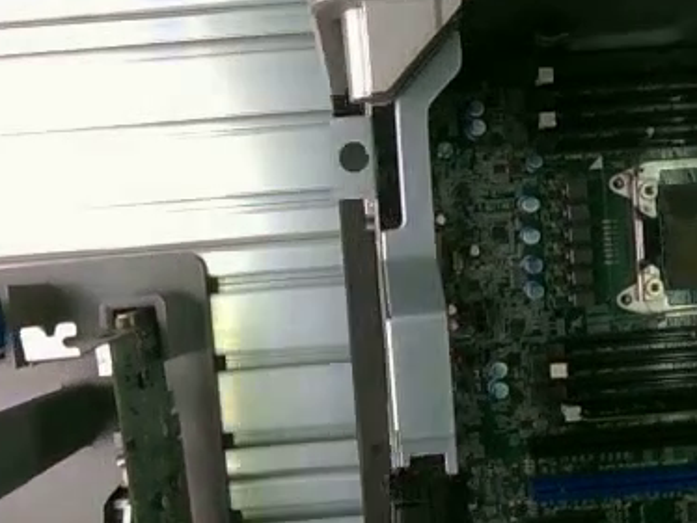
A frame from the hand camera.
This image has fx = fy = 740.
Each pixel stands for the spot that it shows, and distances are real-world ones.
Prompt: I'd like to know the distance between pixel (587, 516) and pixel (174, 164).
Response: 26.8 cm

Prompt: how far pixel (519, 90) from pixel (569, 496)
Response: 19.6 cm

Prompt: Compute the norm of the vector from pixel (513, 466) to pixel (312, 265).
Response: 13.9 cm

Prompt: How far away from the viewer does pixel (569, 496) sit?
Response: 34.5 cm

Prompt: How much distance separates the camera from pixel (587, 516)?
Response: 34.7 cm

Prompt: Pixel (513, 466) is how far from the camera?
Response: 34.8 cm

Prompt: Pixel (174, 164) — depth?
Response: 37.4 cm

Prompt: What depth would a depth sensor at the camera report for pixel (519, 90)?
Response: 34.6 cm

